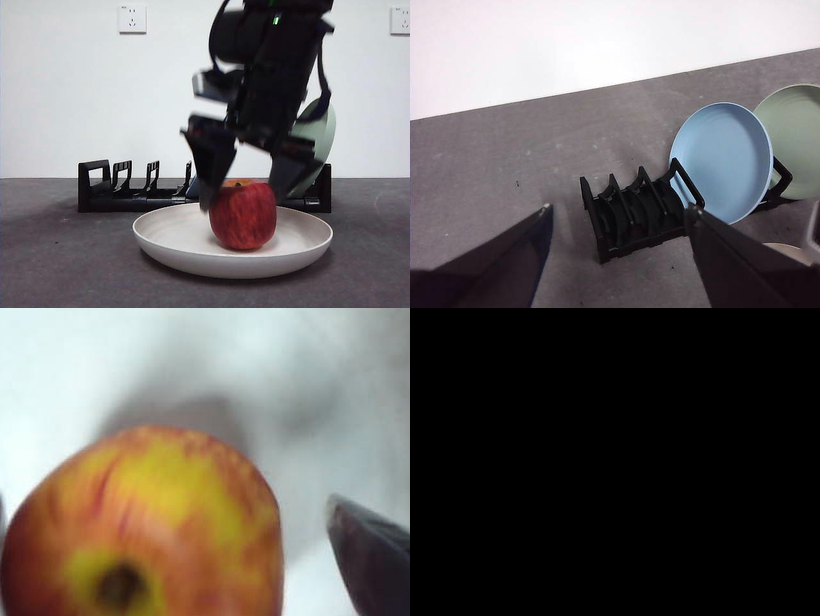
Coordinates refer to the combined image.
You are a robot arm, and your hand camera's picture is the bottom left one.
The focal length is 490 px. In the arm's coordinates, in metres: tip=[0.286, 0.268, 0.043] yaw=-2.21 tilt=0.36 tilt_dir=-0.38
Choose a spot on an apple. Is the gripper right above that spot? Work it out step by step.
Apple: pixel (150, 558)
Going straight down, the gripper lands at: (167, 508)
Offset right in the picture ≈ 0.000 m
Offset up in the picture ≈ -0.003 m
Picture right, in the arm's axes = (cos(yaw), sin(yaw)) = (cos(-2.21), sin(-2.21)) = (-0.597, -0.803)
Picture up, in the arm's axes = (-sin(yaw), cos(yaw)) = (0.803, -0.597)
Move = offset right · picture right + offset up · picture up = 0.000 · (-0.597, -0.803) + (-0.003) · (0.803, -0.597) = (-0.002, 0.002) m
Goal = tip + move = (0.286, 0.268) + (-0.002, 0.002) = (0.284, 0.270) m
Distance to move = √((-0.002)² + 0.002²) = 0.003 m
Lined up (within 0.02 m)? 0.003 < 0.02, so yes
